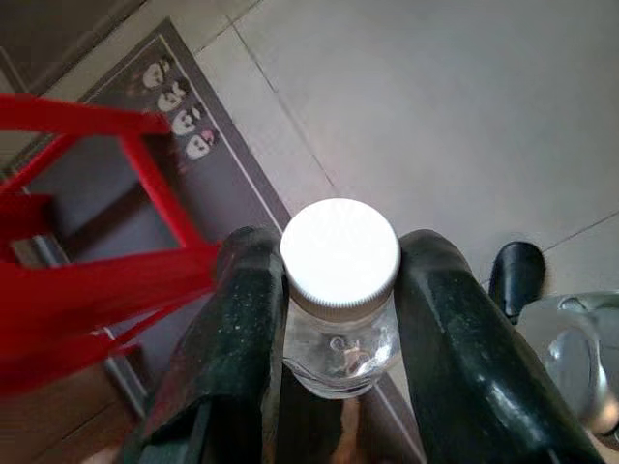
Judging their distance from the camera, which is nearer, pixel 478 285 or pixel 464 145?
pixel 478 285

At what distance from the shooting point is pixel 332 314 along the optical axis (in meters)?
0.085

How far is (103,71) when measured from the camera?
74.0cm

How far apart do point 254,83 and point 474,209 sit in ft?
1.382

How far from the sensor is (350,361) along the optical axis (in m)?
0.113

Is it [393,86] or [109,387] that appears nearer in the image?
[393,86]

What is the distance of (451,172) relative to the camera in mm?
606

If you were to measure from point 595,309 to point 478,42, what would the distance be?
1.561 ft

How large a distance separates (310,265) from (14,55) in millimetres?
992

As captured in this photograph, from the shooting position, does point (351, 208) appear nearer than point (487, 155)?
Yes

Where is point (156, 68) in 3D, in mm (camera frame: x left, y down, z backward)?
(292, -305, -716)

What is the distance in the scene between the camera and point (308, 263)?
0.085 m

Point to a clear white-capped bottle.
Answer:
(341,289)

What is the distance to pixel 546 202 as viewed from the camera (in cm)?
58.0

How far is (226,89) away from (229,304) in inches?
27.26

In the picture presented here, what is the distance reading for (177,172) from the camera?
0.726 metres

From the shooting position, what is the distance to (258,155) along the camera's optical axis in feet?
2.248

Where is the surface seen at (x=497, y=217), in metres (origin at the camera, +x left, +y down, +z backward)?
(-0.281, -0.023, -0.597)
